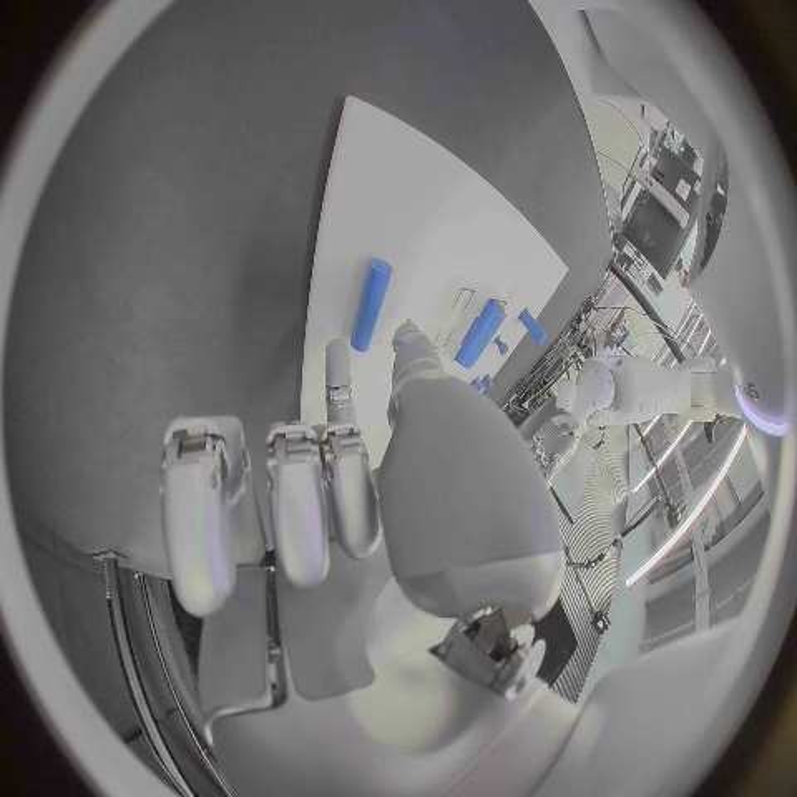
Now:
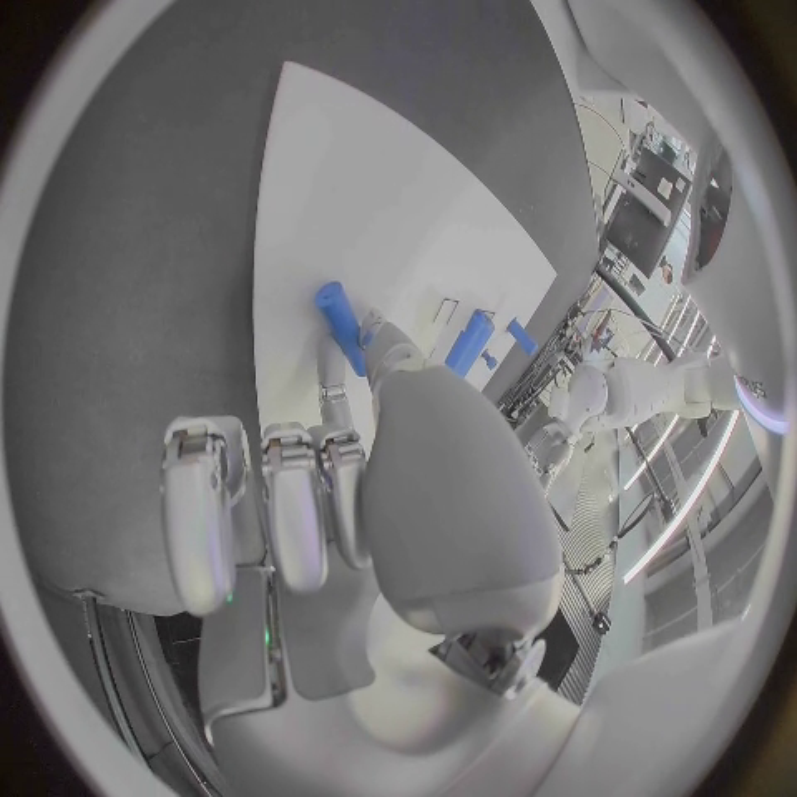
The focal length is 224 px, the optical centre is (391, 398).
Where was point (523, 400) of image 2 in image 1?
[535, 392]
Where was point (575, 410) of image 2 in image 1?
[581, 403]
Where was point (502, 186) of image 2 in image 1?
[515, 192]
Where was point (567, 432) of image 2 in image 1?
[573, 424]
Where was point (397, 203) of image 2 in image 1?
[427, 208]
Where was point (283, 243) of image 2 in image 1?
[337, 237]
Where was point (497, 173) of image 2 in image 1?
[511, 181]
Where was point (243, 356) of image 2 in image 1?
[293, 327]
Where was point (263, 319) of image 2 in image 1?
[315, 297]
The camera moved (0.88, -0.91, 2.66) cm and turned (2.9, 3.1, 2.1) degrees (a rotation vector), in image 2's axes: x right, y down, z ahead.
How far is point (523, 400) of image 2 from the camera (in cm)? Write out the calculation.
In image 1: (535, 392)
Lens distortion: too large to triangulate
Estimated depth ≈ 79.9 cm
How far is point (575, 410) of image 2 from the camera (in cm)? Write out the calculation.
In image 1: (581, 403)
Lens distortion: too large to triangulate
Estimated depth ≈ 32.4 cm
